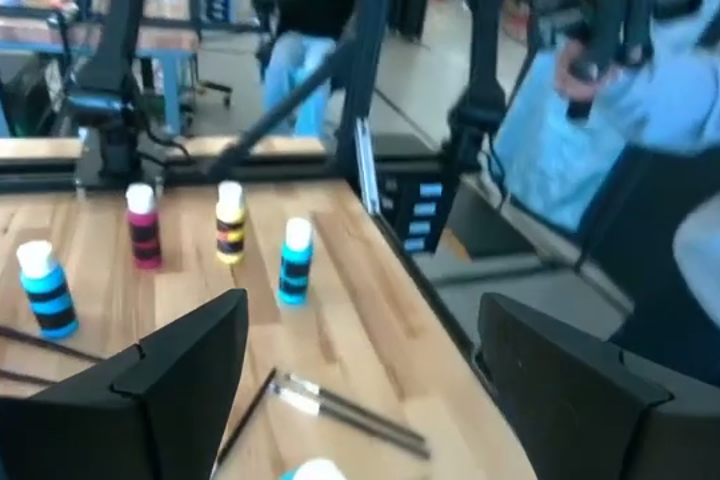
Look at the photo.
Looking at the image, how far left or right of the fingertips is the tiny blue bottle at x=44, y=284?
Left 26.6 centimetres.
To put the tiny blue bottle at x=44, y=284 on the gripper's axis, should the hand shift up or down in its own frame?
Down.
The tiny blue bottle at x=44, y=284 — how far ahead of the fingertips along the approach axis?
About 25.3 centimetres.
